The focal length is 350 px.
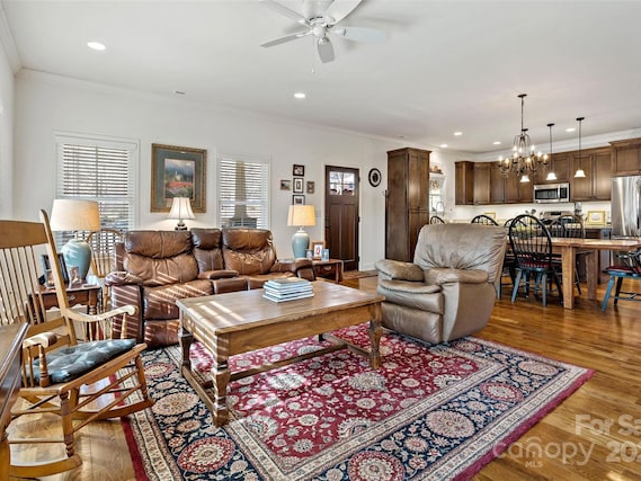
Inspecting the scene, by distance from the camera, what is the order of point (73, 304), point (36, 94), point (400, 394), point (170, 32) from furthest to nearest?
point (36, 94)
point (170, 32)
point (73, 304)
point (400, 394)

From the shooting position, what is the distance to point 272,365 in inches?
95.4

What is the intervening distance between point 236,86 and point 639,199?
698 cm

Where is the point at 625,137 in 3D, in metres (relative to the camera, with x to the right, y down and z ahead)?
(5.85, -1.96, 6.60)

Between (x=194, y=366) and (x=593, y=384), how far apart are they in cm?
275

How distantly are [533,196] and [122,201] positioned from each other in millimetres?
8114

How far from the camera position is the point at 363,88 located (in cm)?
450

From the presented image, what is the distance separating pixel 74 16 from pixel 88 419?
312 centimetres

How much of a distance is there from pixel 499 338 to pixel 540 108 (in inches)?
154

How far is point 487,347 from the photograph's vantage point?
293 centimetres

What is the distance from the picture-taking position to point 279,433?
180 centimetres

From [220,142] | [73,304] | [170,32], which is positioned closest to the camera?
[73,304]

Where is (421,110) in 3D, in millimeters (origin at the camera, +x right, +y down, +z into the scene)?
(1572, -2006, 5430)

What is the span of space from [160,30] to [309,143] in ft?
11.1

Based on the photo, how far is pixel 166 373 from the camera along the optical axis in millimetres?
2517

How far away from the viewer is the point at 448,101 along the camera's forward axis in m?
4.98

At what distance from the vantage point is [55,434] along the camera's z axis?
184cm

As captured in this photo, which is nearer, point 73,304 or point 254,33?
point 73,304

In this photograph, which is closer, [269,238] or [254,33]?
[254,33]

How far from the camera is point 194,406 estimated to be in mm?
2074

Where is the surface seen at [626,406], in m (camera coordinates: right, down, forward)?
(1.77, 0.96, 1.99)

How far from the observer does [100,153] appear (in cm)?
454

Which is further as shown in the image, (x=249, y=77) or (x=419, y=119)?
(x=419, y=119)
